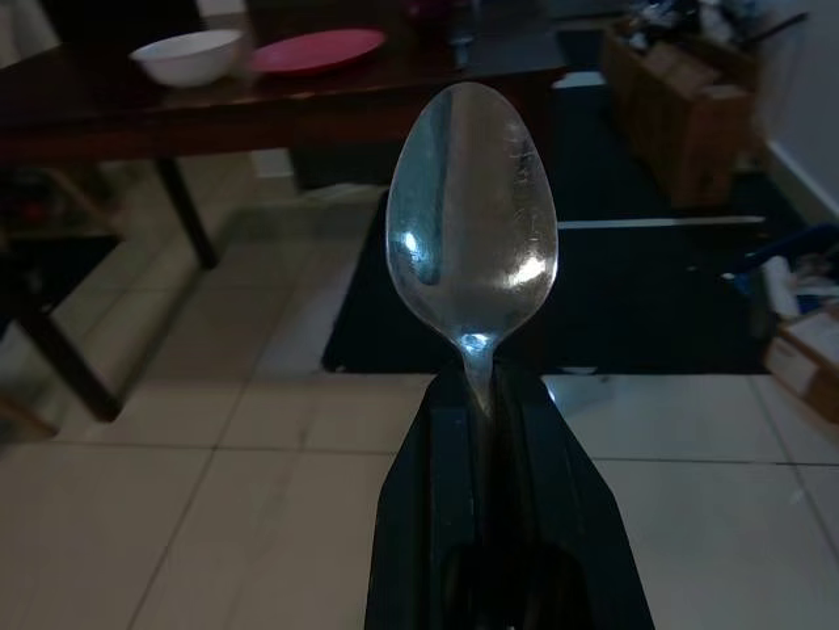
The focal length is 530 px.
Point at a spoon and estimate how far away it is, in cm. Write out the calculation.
Position in the image: (468, 217)
Edge pixels: (386, 251), (557, 251)
Size in the image = 557 - 386 = 171 px
True size ≈ 3.7 cm
Depth = focal length * true size / size in the image = 530 * 3.7 / 171 = 11.5 cm
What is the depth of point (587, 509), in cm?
6.8
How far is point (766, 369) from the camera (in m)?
1.049
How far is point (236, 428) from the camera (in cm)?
110.3
